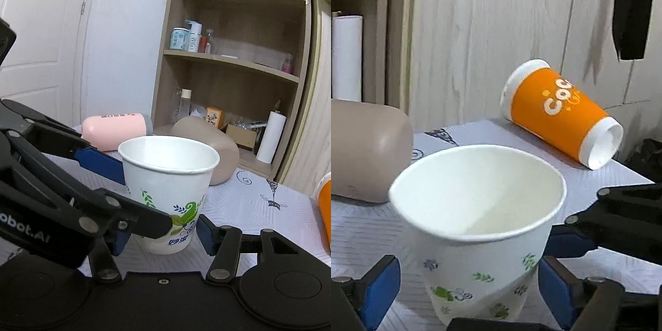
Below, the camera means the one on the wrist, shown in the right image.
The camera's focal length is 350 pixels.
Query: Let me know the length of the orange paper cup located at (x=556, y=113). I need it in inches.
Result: 6.0
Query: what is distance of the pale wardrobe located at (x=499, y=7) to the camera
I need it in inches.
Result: 23.5
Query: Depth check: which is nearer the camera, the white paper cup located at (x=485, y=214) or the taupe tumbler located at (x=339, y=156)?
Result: white paper cup
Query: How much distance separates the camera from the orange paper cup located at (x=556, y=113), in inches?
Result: 14.5
